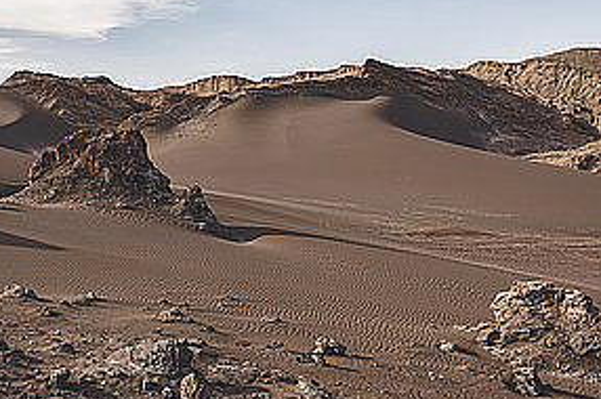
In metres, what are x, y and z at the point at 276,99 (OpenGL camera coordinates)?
(-1.64, 6.16, -40.89)

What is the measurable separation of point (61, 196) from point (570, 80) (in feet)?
196

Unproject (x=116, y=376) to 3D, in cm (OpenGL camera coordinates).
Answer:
(-137, -133, -475)

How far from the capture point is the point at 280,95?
135 ft

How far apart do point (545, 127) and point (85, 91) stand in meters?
37.3

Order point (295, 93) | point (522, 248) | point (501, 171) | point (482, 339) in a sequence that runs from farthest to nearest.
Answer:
point (295, 93)
point (501, 171)
point (522, 248)
point (482, 339)

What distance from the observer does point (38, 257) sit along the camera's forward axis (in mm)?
8665

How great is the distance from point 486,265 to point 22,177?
15.2 m

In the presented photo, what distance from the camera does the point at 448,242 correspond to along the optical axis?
16.2 metres

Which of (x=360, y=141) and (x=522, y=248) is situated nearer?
(x=522, y=248)

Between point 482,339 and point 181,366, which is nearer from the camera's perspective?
point 181,366

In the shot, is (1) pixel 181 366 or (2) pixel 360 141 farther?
(2) pixel 360 141

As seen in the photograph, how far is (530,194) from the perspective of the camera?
2233cm

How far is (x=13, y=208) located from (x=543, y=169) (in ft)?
64.4

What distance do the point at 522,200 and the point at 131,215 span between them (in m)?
13.6

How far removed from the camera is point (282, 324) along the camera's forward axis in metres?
6.91

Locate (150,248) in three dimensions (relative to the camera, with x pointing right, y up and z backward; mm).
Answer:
(-2405, -789, -10237)

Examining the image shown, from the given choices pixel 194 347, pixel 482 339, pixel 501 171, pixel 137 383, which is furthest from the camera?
pixel 501 171

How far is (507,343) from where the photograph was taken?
671 cm

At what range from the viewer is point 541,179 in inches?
942

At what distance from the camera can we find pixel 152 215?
12.4 metres

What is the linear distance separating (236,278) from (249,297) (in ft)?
3.23

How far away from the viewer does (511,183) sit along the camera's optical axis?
2358 centimetres
